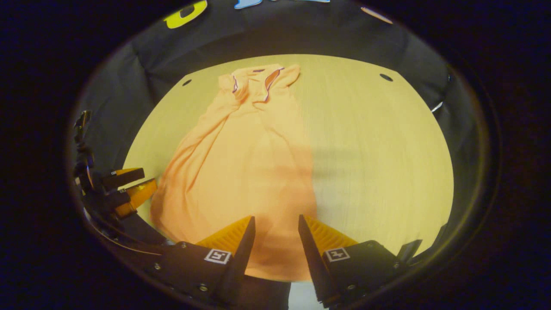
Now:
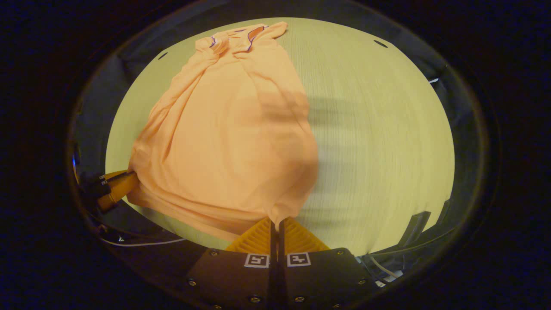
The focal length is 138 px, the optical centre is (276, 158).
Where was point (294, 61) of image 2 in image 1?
[303, 114]
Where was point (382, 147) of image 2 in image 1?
[375, 190]
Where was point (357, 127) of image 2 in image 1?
[353, 176]
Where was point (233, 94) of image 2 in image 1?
[252, 145]
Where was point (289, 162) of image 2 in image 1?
[293, 205]
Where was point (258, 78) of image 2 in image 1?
[273, 132]
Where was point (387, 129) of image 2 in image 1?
[381, 174]
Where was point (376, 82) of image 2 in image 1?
[376, 129]
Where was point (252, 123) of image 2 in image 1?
[266, 173]
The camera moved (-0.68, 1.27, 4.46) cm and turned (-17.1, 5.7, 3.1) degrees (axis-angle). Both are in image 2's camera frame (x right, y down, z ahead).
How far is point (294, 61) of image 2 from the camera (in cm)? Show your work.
In image 1: (303, 114)
Lens distortion: too large to triangulate
Depth by eye ≈ 17.8 cm
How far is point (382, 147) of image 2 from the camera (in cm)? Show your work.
In image 1: (375, 190)
Lens distortion: too large to triangulate
Depth by eye ≈ 14.5 cm
